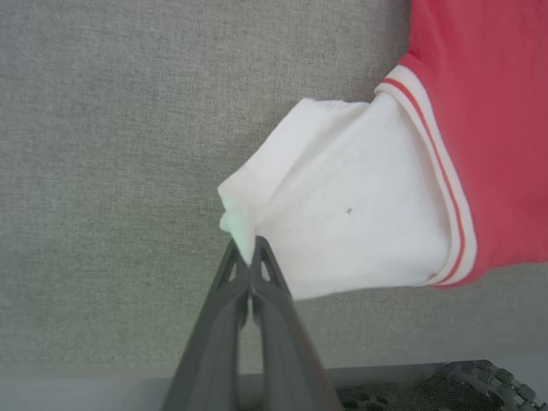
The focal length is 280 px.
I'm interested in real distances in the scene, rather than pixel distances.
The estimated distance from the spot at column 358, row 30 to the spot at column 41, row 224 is 20 cm.
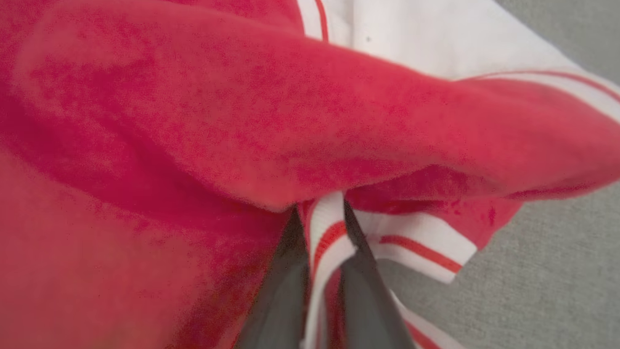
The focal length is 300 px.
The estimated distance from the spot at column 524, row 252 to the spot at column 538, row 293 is 2 cm.
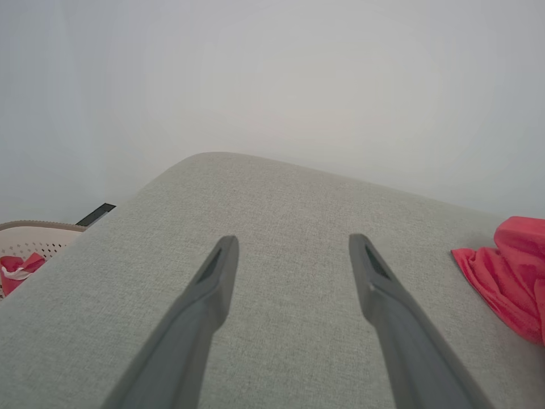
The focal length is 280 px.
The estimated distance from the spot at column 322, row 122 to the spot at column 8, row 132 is 63 cm.
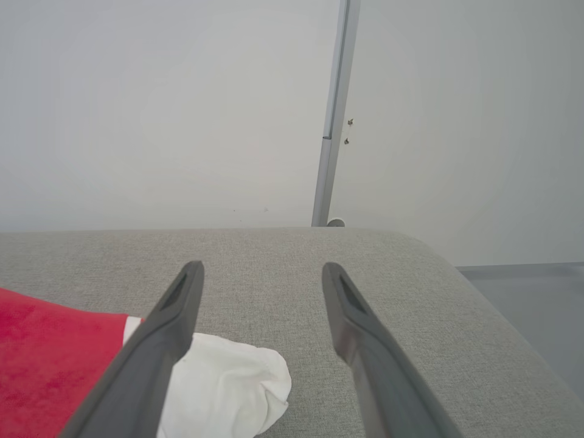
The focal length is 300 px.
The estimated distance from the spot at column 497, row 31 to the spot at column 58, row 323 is 81 cm.
